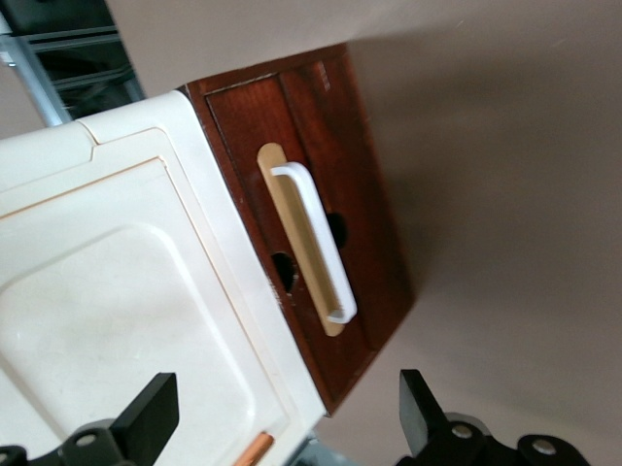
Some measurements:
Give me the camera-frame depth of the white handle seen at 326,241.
34.1 cm
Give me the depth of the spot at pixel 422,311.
53.3 cm
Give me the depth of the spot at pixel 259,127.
32.2 cm
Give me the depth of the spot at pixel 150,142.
25.6 cm
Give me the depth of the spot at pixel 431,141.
40.0 cm
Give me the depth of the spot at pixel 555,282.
39.3 cm
